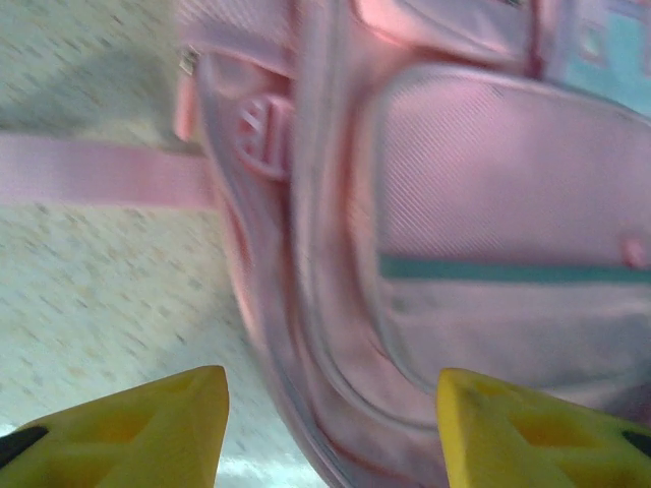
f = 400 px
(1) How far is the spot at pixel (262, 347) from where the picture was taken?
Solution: 15.3cm.
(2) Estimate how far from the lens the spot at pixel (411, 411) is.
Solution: Depth: 18.8cm.
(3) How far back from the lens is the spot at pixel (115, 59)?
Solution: Depth: 17.2cm.
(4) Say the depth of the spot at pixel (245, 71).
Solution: The camera is 15.2cm from the spot at pixel (245, 71).
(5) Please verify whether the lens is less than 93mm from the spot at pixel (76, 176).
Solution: No.
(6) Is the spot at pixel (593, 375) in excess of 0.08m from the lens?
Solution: Yes.
